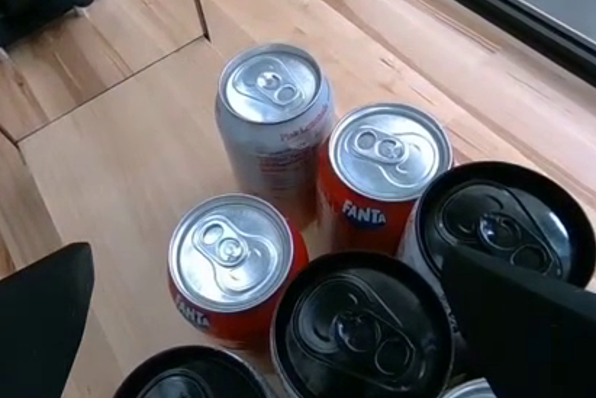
Only counting the approach direction, the plain silver-topped can located at <268, 109> is forward of the fingertip plane by 14.3 cm.
